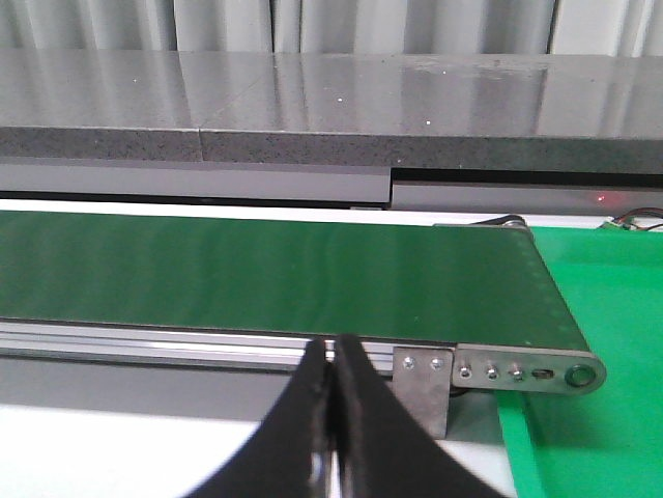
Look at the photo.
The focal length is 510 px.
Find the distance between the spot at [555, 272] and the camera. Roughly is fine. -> 0.47 m
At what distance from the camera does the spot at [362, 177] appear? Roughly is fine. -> 0.60 m
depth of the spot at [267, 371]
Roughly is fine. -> 0.36 m
